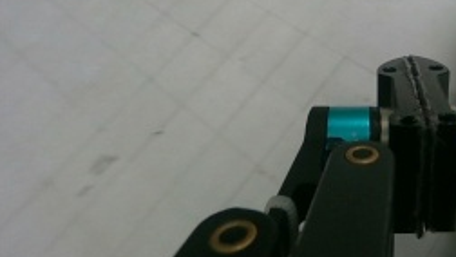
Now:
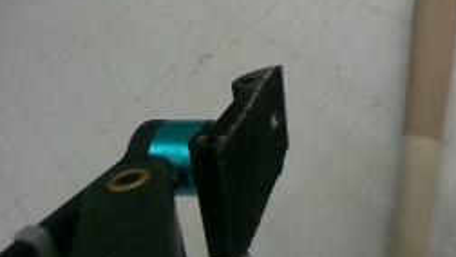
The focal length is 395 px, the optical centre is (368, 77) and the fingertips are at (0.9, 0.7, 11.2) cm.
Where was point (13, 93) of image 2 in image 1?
out of view
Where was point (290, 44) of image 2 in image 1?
[248, 144]
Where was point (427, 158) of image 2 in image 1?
out of view
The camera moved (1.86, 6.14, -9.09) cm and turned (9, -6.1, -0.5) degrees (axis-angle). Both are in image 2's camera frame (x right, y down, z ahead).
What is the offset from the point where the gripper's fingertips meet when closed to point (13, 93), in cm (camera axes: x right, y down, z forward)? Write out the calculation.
Match in image 1: out of view, so can't triangulate
Depth by eye ≈ 24.6 cm
Right of the camera ≈ -22.4 cm
Down from the camera ≈ 1.0 cm
Offset = (right, down, depth) - fingertips = (-22.4, 1.0, 24.6) - (0.9, 0.7, 11.2) = (-23.3, 0.3, 13.4) cm
Between the fingers? no
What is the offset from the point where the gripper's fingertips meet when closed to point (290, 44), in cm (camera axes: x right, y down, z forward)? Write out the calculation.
Match in image 1: (248, 144)
Lens distortion: small
With the camera's turn undone = (248, 144) rotated by (-9, 6.1, 0.5) degrees = (288, 207)
Disparity in y = 207 - 44 = 163 px
Pixels from centre = 207 - 77 = 130 px
Depth = (focal length · move down - pixels from centre · move ahead) / disparity = (395 · 6.14 - 130 · (-9.09)) / 163 = (2425.3 - (-1181.7)) / 163 = 3607 / 163 = 22.1 cm
Right of the camera = (x - centre x) · depth / focal length = (290 - 368) · 22.1 / 395 = -4.4 cm
Down from the camera = (y - centre y) · depth / focal length = (44 - 77) · 22.1 / 395 = -1.8 cm
Offset = (right, down, depth) - fingertips = (-4.4, -1.8, 22.1) - (0.9, 0.7, 11.2) = (-5.3, -2.5, 10.9) cm
Between the fingers? no
